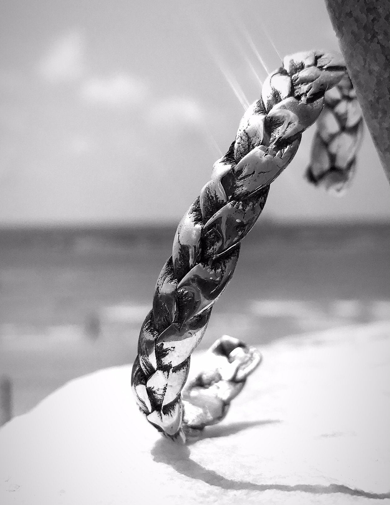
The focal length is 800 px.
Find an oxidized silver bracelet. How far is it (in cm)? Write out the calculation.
Position in the image: (225, 232)
Edges: (152, 424), (325, 54)
Span in the image = sqrt((325 - 152)^2 + (424 - 54)^2) = 408 px
Physical span ≈ 6.1 cm
Distance from the camera = focal length * physical span / span in the image = 800 * 6.1 / 408 = 12.0 cm
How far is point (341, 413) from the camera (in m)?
0.146
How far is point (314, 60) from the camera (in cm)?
11.7
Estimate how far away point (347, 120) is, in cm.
15.6
